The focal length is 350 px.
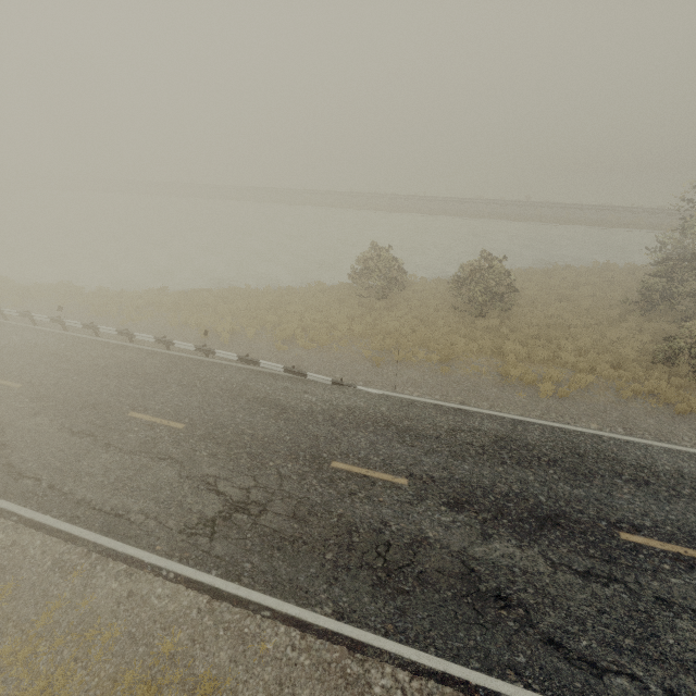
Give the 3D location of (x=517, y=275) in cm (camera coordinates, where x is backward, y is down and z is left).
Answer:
(-2169, -451, -1054)

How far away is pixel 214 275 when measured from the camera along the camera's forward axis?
23859mm

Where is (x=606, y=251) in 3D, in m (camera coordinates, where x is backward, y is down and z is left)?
(-26.38, -7.29, -19.58)

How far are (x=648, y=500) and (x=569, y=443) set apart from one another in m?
2.24

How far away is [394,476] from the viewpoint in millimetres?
9852

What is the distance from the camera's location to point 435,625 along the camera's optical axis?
23.3 ft

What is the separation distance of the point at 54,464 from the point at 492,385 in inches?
583

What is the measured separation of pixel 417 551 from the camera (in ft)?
27.0

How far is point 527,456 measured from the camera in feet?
34.2

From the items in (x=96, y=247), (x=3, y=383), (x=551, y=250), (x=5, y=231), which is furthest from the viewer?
(x=5, y=231)

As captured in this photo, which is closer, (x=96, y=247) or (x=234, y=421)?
(x=234, y=421)

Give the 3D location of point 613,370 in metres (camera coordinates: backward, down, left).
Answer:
(-13.59, 0.87, -10.38)

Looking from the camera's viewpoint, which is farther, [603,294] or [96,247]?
[96,247]

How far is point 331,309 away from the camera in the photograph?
18.0 m

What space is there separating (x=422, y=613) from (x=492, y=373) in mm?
9221

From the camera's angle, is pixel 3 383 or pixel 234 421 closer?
pixel 234 421

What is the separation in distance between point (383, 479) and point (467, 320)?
10421 mm

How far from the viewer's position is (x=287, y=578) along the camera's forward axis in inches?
309

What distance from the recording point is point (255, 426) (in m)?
11.5

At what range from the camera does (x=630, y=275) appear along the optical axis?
21938 mm

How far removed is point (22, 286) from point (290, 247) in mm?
17133

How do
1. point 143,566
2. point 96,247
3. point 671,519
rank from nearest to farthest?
point 143,566
point 671,519
point 96,247
